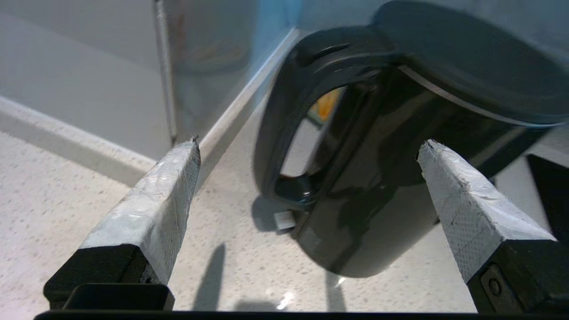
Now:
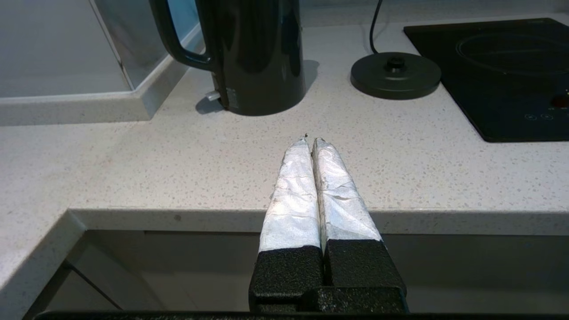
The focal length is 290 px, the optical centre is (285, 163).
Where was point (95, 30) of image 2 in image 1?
[155, 95]
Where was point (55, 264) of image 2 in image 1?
out of view
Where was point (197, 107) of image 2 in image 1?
[254, 209]
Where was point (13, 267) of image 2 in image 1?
out of view
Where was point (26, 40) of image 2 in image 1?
[45, 57]
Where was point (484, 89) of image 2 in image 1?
out of view
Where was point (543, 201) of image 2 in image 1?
out of view
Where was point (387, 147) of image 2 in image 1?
out of view
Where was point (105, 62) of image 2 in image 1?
[153, 130]
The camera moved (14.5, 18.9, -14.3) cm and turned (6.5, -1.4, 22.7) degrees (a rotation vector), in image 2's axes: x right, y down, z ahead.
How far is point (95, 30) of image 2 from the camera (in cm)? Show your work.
Match in image 1: (155, 95)
Lens distortion: small
Without the rotation = (155, 95) rotated by (-6.5, 1.4, -22.7) degrees = (155, 181)
Shift in y = 181 - 30 = 151 px
Pixels from centre = 181 - 163 = 18 px
Depth = (focal length * move down - pixels from centre * move ahead) / shift = (290 * 18.9 - 18 * (-14.3)) / 151 = (5481 - (-257.4)) / 151 = 5738.4 / 151 = 38.0 cm
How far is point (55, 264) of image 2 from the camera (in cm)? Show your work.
Match in image 1: out of view, so can't triangulate
Depth ≈ 30.2 cm
